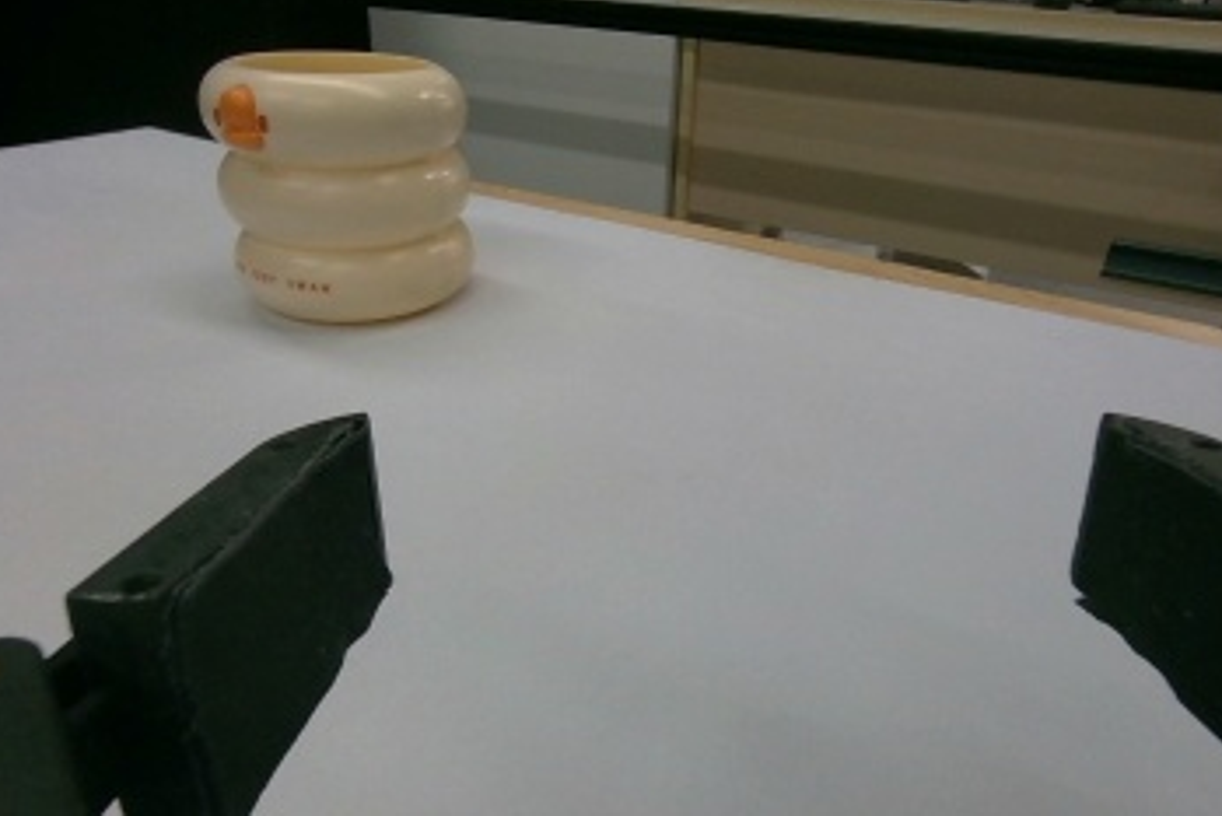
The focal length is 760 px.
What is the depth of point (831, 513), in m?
0.234
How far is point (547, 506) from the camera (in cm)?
22.9
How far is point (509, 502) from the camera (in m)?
0.229
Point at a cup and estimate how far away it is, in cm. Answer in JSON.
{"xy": [337, 124], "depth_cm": 28.4}
